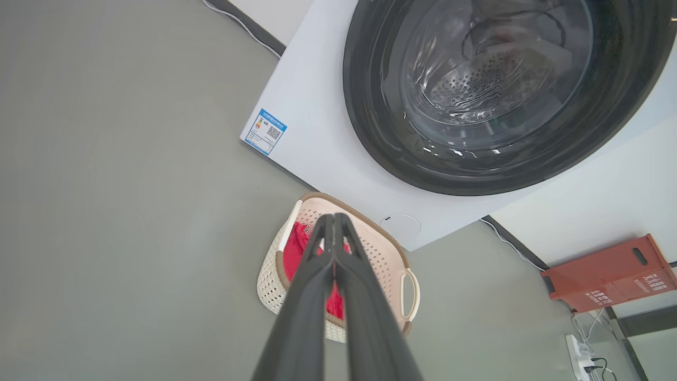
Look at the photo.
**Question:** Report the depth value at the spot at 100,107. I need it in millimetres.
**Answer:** Around 490 millimetres.

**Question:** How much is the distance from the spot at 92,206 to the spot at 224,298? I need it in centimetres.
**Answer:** Around 26.1 centimetres.

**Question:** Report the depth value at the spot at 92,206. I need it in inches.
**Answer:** Around 16.1 inches.

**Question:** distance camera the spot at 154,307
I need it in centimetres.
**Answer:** Around 39.6 centimetres.

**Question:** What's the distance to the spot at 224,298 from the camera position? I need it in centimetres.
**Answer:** Around 46.7 centimetres.

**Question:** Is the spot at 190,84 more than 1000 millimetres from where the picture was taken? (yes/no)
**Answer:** No.

